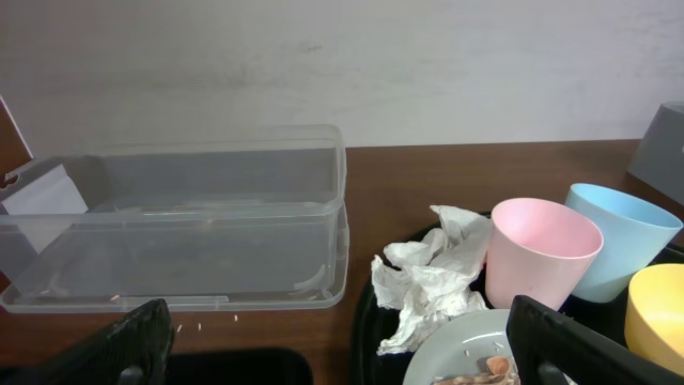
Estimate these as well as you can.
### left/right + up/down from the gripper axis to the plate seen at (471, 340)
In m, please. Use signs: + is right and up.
[+0.100, -0.148]

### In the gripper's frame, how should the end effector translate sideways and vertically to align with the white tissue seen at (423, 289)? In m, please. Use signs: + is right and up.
[+0.066, -0.124]

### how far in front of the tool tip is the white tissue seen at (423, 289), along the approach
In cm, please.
15.0

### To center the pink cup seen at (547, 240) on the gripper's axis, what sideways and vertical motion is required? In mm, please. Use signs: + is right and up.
[+177, -95]

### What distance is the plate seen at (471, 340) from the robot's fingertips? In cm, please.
21.4

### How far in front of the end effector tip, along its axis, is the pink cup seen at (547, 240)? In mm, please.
179

